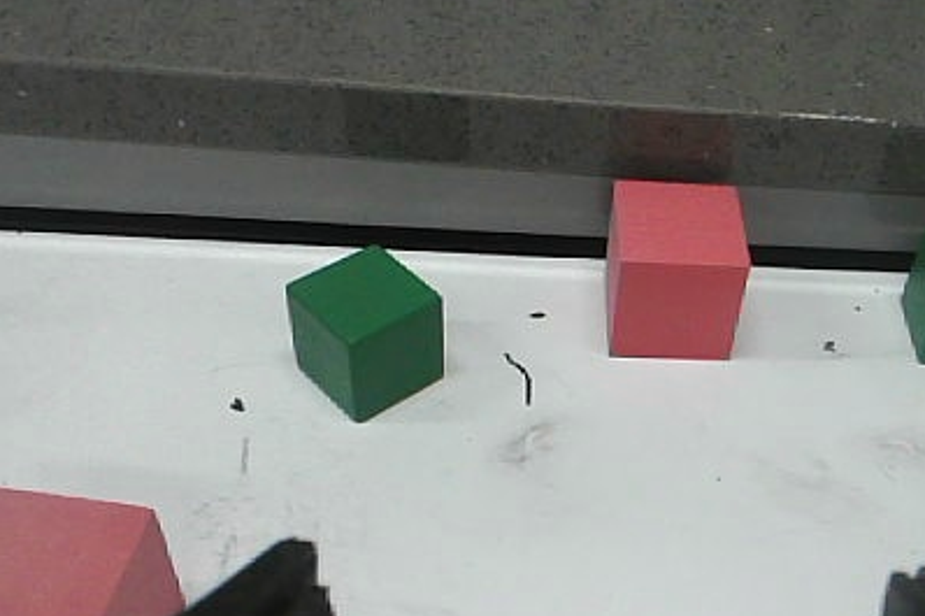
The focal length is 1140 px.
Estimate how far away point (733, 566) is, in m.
0.47
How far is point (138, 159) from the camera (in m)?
0.55
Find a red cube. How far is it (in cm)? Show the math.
Pixel: (677, 240)
Opposite edges: (673, 357), (682, 183)
Size in pixels = √((682 − 673)² + (357 − 183)²) = 174 px
Real size ≈ 8.3 cm
Distance = focal length × real size / size in pixels = 1140 × 8.3 / 174 = 54.4 cm
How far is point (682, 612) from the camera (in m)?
0.45
